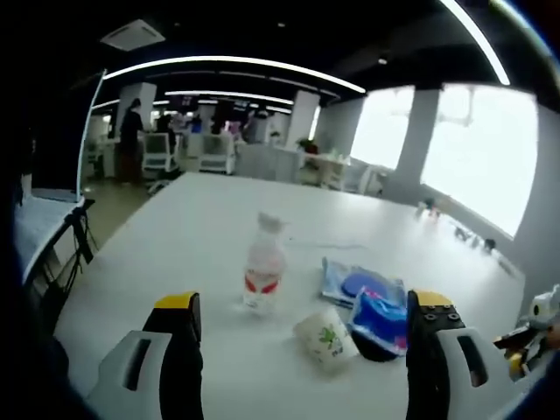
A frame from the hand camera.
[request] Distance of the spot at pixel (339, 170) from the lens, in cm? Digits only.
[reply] 311.1
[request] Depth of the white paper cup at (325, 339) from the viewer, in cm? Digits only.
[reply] 19.8
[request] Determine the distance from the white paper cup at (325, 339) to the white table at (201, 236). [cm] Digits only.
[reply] 37.2
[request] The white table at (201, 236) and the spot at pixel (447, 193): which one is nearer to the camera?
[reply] white table at (201, 236)
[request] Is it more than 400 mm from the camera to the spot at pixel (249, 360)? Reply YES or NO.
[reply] NO.
